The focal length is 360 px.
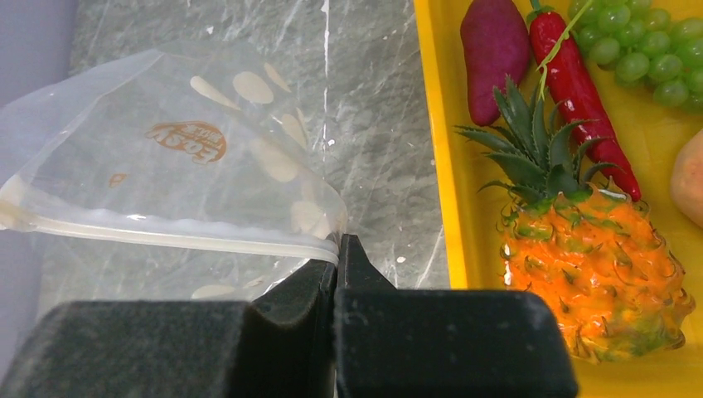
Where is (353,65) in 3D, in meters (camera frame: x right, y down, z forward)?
(-0.005, -0.141, 0.384)

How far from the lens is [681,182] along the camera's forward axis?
227 millimetres

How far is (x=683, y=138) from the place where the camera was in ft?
0.853

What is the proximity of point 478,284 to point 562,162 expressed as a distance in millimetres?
108

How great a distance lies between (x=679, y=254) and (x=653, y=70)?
131 mm

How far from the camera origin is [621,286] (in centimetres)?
18.7

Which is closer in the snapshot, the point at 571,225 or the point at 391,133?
the point at 571,225

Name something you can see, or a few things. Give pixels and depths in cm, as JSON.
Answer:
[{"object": "yellow tray", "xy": [433, 124], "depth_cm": 27.6}]

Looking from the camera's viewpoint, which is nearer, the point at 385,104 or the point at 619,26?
the point at 619,26

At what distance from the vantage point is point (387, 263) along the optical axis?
1.116 ft

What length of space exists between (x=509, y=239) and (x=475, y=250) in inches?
2.20

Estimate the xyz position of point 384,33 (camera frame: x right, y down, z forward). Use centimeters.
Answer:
(2.7, -17.1, 37.5)

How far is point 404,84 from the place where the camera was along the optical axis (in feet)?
1.173

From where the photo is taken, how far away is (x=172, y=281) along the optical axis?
1.474 ft

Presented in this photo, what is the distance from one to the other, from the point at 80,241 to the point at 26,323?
0.557 ft

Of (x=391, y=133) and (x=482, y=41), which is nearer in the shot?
(x=482, y=41)

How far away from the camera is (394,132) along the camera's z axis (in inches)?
13.98

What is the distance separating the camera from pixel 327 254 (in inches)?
4.57
